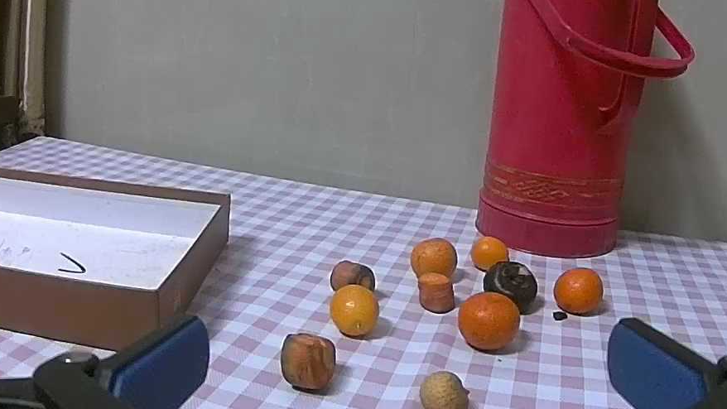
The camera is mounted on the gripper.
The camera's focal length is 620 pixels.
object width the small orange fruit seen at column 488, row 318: 4.0 cm
